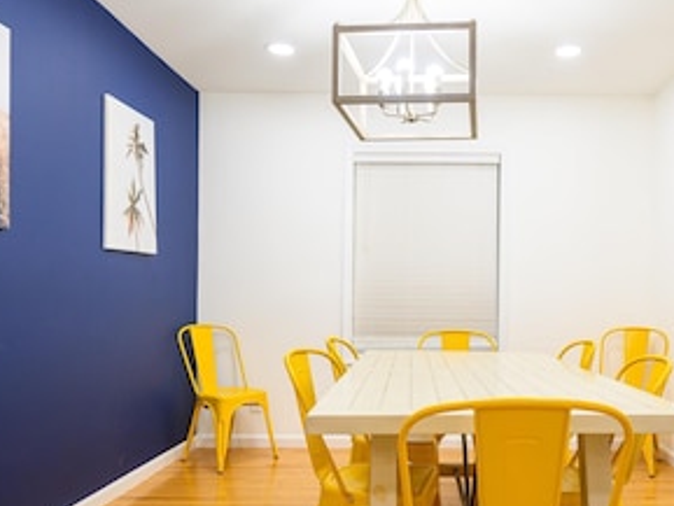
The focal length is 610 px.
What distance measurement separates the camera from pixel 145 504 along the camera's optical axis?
3.18 m

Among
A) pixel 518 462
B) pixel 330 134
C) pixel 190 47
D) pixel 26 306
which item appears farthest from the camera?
pixel 330 134

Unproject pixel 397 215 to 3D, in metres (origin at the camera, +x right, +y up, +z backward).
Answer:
(0.47, 0.27, -4.60)

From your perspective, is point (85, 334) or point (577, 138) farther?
point (577, 138)

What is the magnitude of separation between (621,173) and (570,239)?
610 mm

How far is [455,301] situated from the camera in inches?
178

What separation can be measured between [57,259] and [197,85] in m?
2.11

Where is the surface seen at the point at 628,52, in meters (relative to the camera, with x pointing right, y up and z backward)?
(1.79, 1.21, -3.69)

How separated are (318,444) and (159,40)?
2846mm

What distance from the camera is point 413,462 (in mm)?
2081

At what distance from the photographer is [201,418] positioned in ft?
14.8

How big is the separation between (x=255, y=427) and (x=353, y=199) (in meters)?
1.86

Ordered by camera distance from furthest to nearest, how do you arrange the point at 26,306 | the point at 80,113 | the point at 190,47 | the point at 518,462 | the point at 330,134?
the point at 330,134, the point at 190,47, the point at 80,113, the point at 26,306, the point at 518,462

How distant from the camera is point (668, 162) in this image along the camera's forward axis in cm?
411

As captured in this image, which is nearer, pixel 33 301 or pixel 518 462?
pixel 518 462

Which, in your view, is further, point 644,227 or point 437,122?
point 644,227

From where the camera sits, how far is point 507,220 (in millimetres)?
4474

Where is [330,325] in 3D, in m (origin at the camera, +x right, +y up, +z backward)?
(-0.04, -0.56, -4.54)

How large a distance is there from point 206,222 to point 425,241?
5.43 feet

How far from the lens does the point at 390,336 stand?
4569 millimetres

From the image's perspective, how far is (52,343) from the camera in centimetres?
283

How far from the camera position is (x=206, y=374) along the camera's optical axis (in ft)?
14.0

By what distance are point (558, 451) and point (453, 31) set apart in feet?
4.77
